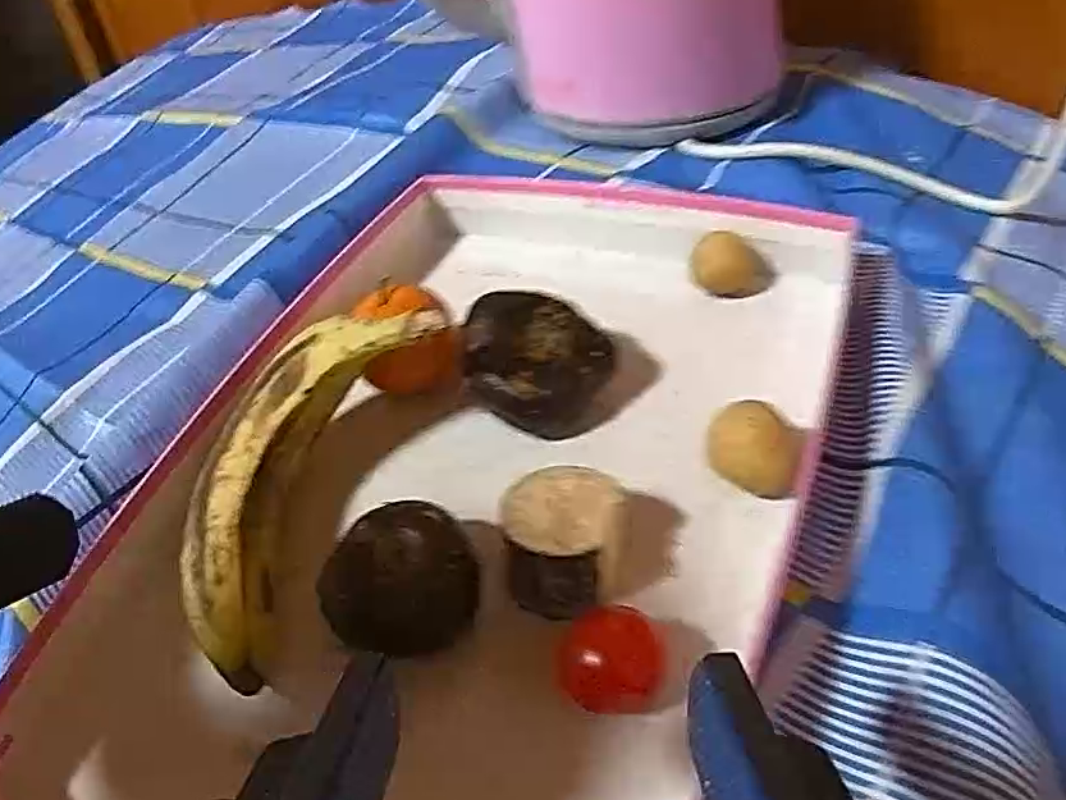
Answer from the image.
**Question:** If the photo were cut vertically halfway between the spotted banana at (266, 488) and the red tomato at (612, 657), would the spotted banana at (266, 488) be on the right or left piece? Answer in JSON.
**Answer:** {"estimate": "left"}

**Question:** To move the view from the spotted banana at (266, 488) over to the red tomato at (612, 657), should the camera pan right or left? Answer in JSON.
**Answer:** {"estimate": "right"}

